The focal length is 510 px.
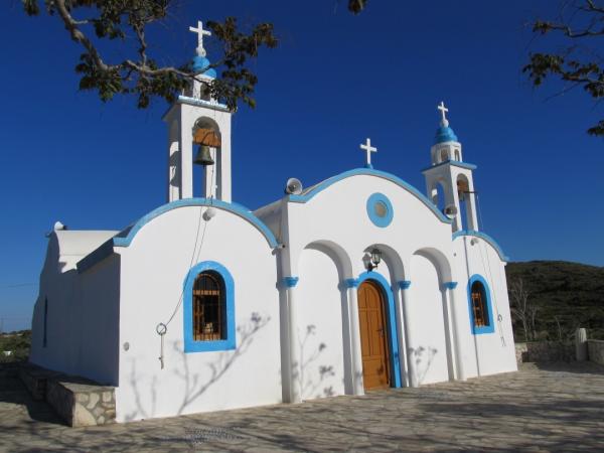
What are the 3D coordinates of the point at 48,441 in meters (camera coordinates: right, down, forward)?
(-3.34, 2.84, 6.74)

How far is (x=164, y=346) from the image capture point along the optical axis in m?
8.45

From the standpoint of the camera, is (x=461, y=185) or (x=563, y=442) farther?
(x=461, y=185)

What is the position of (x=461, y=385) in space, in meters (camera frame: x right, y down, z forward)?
(3.54, 3.52, 11.32)

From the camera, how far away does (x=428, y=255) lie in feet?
41.5

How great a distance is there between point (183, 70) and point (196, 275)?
3.83 m

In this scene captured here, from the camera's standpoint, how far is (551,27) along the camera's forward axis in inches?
251

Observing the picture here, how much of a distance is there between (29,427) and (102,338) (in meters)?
1.76

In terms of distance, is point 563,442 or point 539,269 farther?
point 539,269

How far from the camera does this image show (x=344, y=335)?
10.5 meters

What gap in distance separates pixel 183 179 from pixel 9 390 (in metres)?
6.74

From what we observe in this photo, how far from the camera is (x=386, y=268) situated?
461 inches

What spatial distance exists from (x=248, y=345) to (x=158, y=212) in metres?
2.90

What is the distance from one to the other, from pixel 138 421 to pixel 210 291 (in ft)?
8.07

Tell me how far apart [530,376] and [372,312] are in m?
4.50

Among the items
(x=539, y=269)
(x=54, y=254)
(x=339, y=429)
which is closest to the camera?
(x=339, y=429)

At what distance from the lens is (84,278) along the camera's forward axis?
10.7m

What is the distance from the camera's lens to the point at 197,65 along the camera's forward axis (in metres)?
10.6

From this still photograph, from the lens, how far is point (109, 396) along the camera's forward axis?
778 centimetres

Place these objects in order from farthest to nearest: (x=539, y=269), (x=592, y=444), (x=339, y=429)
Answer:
(x=539, y=269) > (x=339, y=429) > (x=592, y=444)

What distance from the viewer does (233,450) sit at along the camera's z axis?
238 inches

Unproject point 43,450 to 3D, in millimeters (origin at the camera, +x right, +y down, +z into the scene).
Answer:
(-3163, 2744, 6254)

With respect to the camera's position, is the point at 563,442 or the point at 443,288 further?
the point at 443,288
